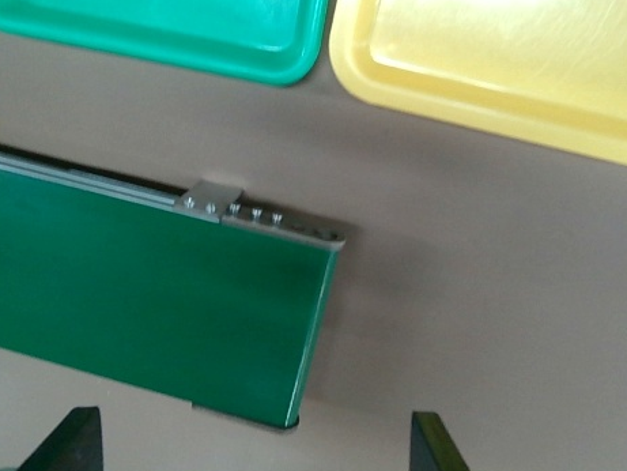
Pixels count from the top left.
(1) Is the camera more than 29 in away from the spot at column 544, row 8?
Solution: No.
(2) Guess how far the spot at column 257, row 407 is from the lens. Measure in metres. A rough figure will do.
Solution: 0.39 m.
